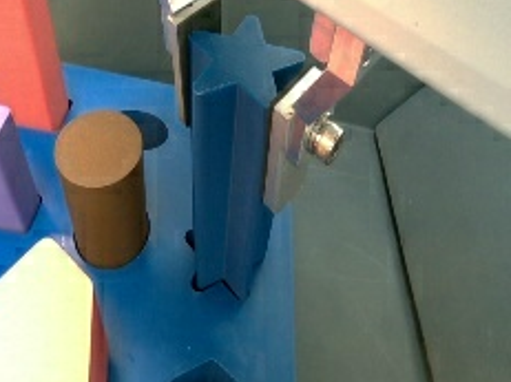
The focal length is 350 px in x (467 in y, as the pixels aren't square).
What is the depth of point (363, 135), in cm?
35.2
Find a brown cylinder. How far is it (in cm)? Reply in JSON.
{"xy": [98, 157], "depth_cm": 15.9}
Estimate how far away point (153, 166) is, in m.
0.230
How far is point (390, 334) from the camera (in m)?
0.247
